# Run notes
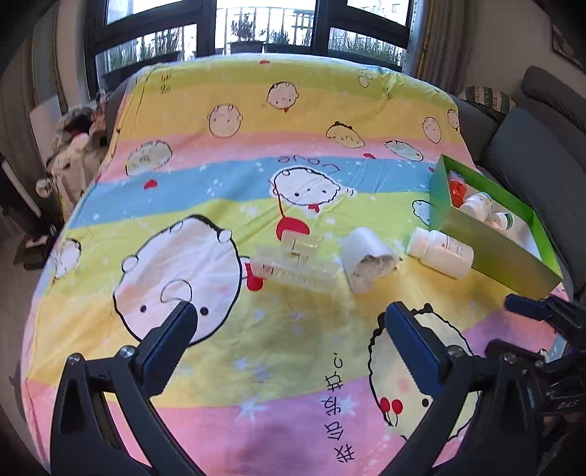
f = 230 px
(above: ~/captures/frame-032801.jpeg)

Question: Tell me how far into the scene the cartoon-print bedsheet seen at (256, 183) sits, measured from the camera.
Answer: 32.9 cm

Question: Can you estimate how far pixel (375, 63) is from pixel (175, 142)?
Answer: 133.5 cm

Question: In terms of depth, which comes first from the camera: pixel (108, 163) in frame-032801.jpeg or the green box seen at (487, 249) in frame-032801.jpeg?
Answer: the green box seen at (487, 249) in frame-032801.jpeg

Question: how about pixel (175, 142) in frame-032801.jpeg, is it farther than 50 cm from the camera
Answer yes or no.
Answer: no

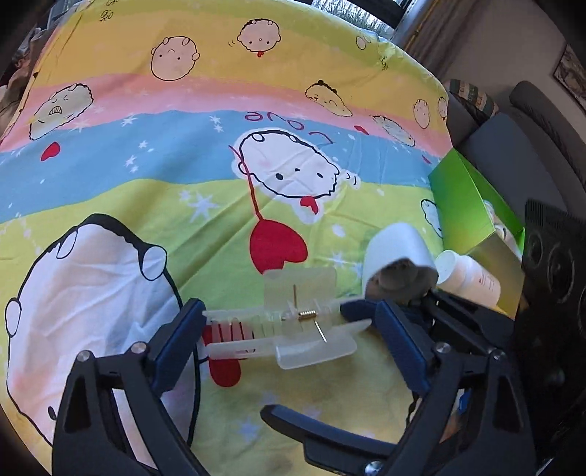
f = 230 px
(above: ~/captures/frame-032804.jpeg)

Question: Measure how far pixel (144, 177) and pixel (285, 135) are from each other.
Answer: 15.3 cm

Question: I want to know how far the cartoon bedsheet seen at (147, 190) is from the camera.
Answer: 12.8 cm

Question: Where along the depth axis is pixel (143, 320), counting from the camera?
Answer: 9.3 cm

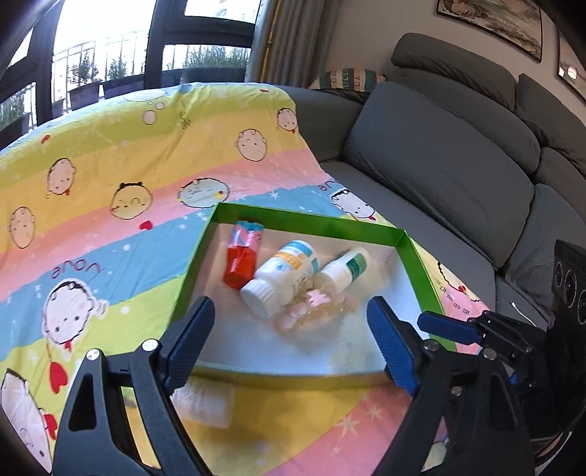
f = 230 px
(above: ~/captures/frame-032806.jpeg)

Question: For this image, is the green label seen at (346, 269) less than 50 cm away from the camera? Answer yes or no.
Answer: yes

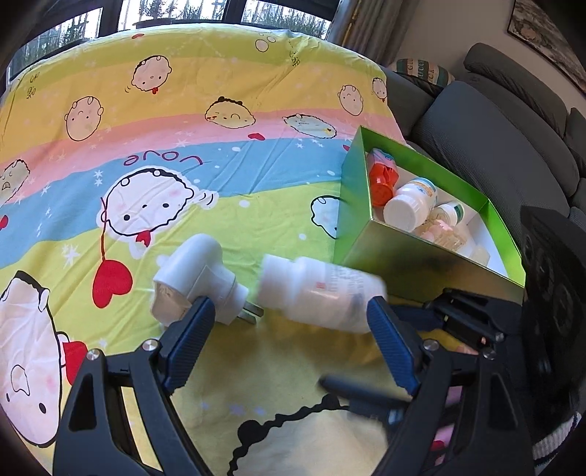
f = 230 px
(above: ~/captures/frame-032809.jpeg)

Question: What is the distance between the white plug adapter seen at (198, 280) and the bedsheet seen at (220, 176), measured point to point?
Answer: 16.1 cm

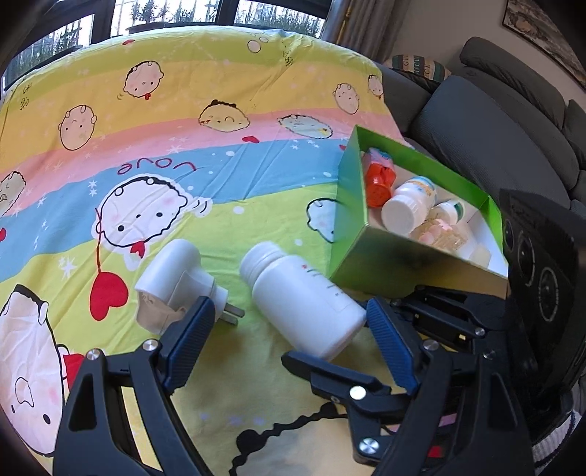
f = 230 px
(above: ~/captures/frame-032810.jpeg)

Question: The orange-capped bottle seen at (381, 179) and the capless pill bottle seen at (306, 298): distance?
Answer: 18.0 cm

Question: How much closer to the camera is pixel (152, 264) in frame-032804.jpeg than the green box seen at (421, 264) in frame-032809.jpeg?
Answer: 4.0 cm

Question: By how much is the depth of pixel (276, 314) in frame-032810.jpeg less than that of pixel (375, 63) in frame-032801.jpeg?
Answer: 89.0 cm

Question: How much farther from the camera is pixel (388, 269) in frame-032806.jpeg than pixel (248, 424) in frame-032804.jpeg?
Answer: 25.3 cm

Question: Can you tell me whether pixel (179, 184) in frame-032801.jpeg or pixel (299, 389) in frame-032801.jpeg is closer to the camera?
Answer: pixel (299, 389) in frame-032801.jpeg

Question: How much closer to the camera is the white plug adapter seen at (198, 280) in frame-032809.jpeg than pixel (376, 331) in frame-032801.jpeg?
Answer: 7.8 cm

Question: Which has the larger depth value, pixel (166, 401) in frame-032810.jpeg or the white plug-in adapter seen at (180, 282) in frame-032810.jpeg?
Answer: the white plug-in adapter seen at (180, 282) in frame-032810.jpeg

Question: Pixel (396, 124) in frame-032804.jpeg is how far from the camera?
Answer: 42.4 cm

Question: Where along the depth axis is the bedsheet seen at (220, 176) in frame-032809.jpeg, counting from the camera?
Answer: 24.0 cm

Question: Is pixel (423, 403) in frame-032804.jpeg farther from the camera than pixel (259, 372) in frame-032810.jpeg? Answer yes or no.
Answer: no

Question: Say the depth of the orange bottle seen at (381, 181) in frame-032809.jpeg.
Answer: 24.0 cm

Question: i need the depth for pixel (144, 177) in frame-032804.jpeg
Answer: 13.2 cm

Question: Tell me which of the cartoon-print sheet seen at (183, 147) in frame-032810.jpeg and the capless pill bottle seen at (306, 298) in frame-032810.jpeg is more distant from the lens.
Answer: the cartoon-print sheet

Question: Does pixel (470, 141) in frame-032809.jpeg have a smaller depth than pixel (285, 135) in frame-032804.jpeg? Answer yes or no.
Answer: no

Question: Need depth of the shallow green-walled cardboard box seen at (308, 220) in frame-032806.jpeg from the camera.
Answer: 29.7 cm

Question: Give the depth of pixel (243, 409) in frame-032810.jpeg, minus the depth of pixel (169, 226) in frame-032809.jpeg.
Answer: -6.9 cm

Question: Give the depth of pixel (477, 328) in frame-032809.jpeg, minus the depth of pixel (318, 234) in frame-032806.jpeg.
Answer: -21.0 cm

